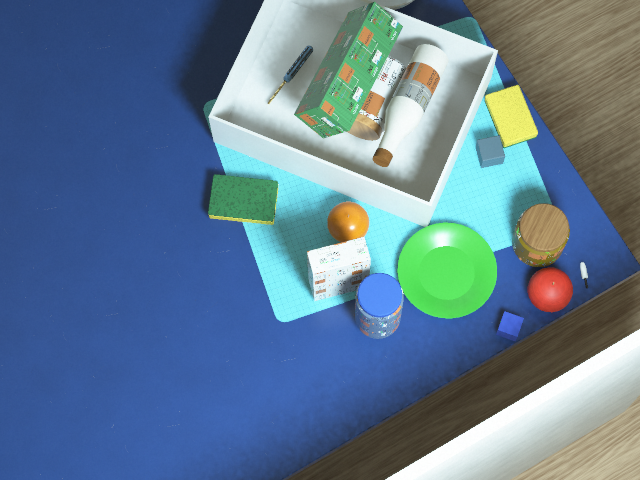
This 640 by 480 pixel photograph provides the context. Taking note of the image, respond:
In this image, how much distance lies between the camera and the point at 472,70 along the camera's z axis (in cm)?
281.6

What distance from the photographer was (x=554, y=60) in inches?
140.56

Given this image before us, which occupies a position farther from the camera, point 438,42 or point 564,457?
point 564,457

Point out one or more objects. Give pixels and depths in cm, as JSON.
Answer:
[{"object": "jar", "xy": [378, 305], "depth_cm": 255.1}]

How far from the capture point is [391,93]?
2735 millimetres

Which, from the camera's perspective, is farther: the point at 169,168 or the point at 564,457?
the point at 564,457

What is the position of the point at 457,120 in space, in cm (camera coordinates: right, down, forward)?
(23.9, -20.8, 279.9)

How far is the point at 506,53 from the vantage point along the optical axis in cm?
357.6

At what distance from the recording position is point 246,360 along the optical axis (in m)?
2.685

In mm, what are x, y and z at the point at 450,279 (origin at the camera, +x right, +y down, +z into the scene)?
(220, 67, 2716)

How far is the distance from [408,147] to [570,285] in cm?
37.4

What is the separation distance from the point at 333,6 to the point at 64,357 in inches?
30.07

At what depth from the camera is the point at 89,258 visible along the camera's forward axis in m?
2.739

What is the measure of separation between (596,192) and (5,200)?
52.91 inches

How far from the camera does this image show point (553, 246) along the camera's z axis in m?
2.634

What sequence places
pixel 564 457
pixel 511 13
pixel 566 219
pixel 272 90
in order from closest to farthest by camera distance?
pixel 566 219
pixel 272 90
pixel 564 457
pixel 511 13

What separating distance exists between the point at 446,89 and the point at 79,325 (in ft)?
2.478

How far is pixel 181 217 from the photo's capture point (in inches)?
108.59
